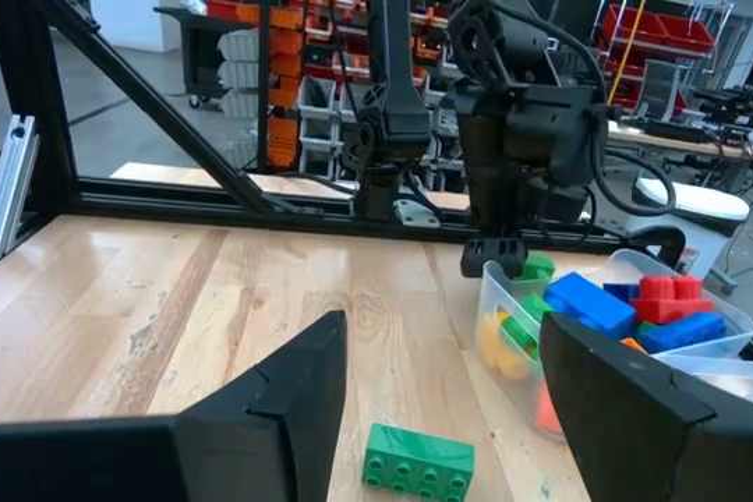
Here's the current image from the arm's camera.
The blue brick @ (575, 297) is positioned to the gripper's right.
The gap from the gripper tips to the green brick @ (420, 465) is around seven inches.
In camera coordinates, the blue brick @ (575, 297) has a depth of thirteen inches.
